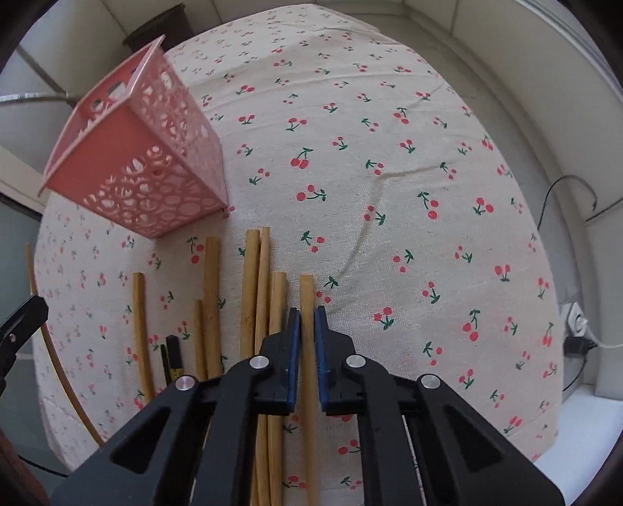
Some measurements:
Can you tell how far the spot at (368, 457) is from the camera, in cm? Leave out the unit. 4.2
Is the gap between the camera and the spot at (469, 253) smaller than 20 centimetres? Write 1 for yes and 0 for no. 1
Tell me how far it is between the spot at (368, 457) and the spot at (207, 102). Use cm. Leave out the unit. 26.6
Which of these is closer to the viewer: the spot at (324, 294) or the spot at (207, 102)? spot at (324, 294)
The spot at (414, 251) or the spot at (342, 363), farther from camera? spot at (414, 251)
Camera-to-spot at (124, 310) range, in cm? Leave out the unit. 14.4
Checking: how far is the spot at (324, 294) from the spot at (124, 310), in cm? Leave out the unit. 15.4
